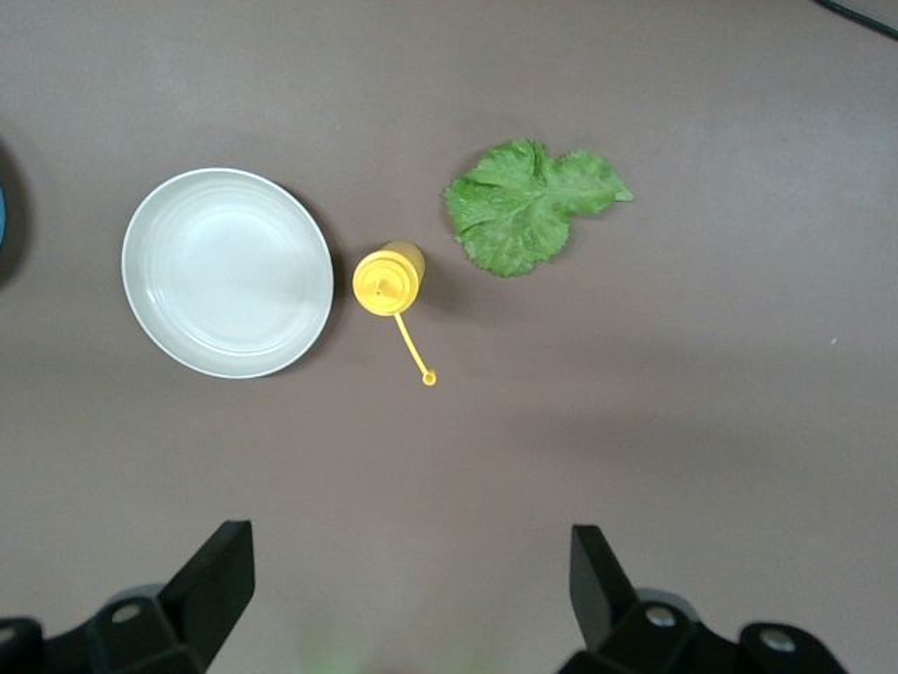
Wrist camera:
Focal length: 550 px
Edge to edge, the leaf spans 14.3 centimetres.
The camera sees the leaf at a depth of 50.7 centimetres.
